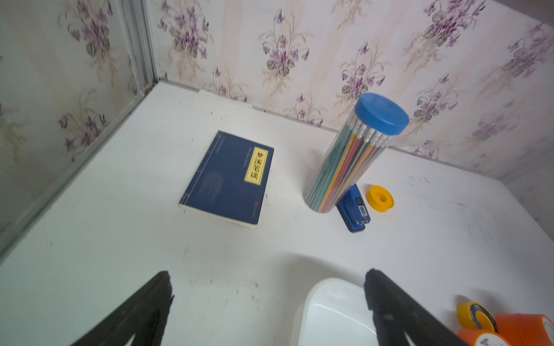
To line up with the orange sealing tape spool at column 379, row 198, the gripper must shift right.
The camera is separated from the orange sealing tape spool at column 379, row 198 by 434 millimetres.
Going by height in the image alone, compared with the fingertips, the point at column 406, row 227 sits higher.
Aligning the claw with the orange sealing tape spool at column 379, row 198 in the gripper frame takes 237 millimetres to the right and 161 millimetres down.
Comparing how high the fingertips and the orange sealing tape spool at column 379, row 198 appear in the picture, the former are lower.
